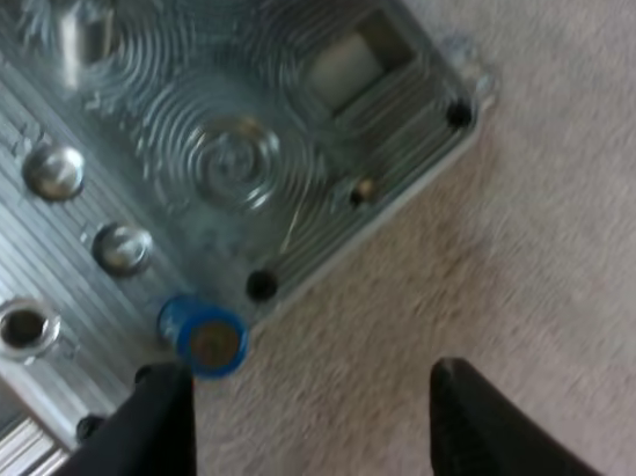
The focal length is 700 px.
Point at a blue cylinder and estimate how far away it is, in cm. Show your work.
Location: (204, 331)
Opposite edges: (178, 354), (230, 312)
Size in pixels = sqrt((230 - 178)^2 + (354 - 312)^2) = 67 px
True size ≈ 1.6 cm
Distance = focal length * true size / size in pixels = 700 * 1.6 / 67 = 16.7 cm
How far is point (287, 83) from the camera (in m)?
0.234
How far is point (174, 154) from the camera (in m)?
0.222
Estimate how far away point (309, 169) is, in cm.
23.5
